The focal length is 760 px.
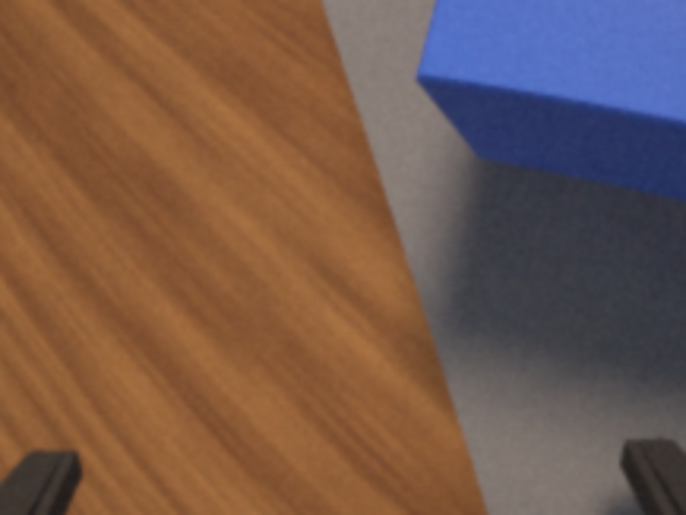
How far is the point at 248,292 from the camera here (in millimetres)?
171

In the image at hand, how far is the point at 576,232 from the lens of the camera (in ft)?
0.472

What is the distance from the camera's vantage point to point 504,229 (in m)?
0.149

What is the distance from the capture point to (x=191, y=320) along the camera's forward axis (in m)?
0.176

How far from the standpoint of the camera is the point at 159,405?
6.94 inches

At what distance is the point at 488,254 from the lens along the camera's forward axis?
15.0 centimetres

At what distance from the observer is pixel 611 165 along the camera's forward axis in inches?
5.00
